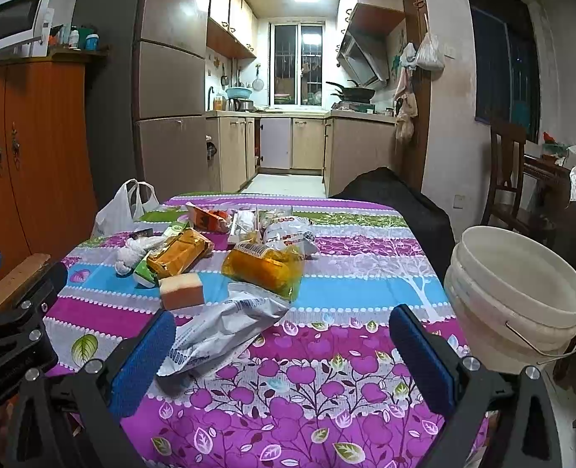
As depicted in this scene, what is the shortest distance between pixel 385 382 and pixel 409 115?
159.8 cm

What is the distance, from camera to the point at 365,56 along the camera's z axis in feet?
6.165

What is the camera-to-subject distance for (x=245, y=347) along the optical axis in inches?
8.90

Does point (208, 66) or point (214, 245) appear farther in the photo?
point (208, 66)

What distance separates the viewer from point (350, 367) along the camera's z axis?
0.676 ft

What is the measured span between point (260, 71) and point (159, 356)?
3917mm

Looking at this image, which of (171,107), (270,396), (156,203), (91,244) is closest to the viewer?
(270,396)

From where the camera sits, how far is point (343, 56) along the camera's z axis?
258.4 centimetres

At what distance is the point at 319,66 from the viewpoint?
3.176 metres

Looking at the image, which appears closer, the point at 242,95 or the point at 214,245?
the point at 214,245

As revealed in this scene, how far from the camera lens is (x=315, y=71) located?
3.217 metres

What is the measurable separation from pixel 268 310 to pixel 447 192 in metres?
1.666

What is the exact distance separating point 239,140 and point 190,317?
2278mm

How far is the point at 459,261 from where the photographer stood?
0.951 ft

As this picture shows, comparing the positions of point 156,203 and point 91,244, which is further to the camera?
point 156,203

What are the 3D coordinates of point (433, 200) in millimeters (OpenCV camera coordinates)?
(952, -221, 1484)

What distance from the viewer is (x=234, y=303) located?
0.216m

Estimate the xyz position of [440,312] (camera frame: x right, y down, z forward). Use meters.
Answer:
(0.186, 0.095, 0.263)

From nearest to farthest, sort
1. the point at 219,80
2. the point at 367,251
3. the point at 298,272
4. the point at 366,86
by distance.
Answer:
the point at 298,272 < the point at 367,251 < the point at 366,86 < the point at 219,80

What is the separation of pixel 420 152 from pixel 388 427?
1.598 m

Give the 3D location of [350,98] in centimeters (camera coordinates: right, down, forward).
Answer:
(58.4, -126.1, 211.0)

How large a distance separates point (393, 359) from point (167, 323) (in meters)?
0.206

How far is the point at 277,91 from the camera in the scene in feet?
11.160
